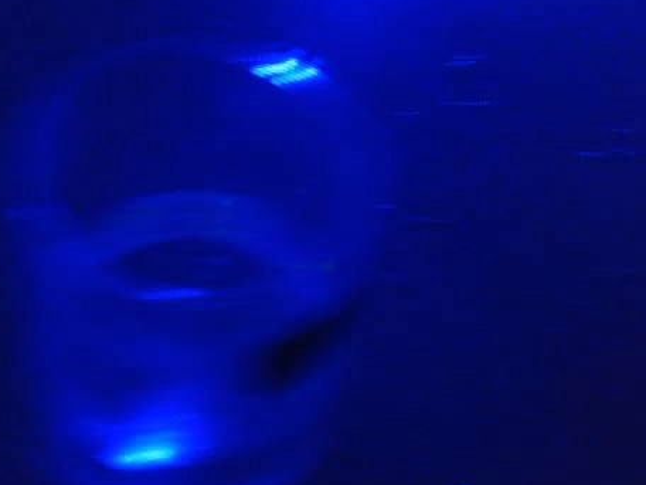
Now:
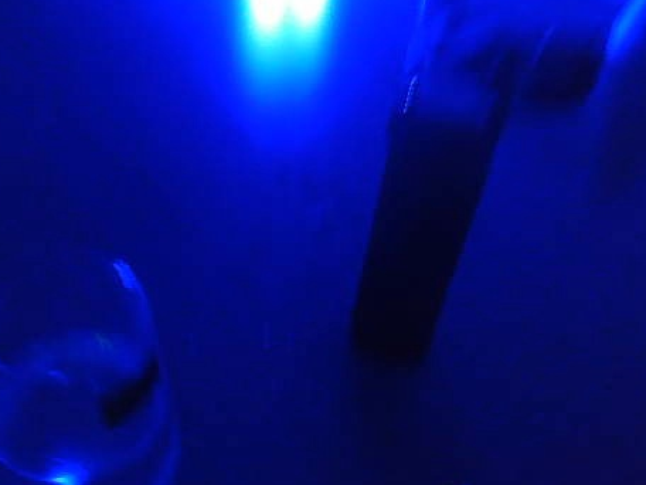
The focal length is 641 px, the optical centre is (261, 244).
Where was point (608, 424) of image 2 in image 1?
out of view
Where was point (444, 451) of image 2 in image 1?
[607, 379]
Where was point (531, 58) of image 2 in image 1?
out of view
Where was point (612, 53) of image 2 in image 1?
out of view
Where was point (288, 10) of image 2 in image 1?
out of view
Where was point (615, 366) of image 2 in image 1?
out of view
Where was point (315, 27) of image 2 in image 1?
out of view
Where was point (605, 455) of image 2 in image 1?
out of view
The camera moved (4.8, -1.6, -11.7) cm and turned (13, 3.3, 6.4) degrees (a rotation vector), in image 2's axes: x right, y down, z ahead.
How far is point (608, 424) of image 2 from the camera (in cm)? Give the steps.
Match in image 1: out of view, so can't triangulate
Depth by eye ~ 46.4 cm
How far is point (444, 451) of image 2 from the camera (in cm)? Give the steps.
Match in image 1: (607, 379)
Lens distortion: small
Without the rotation = (607, 379) rotated by (-13, -3.3, -6.4) degrees = (604, 494)
Disparity in x = 604 - 444 = 160 px
Pixels from centre = 604 - 261 = 343 px
Depth = (focal length * move right - pixels from centre * move ahead) / disparity = (641 * 4.8 - 343 * (-11.7)) / 160 = (3076.8 - (-4013.1)) / 160 = 7089.9 / 160 = 44.3 cm
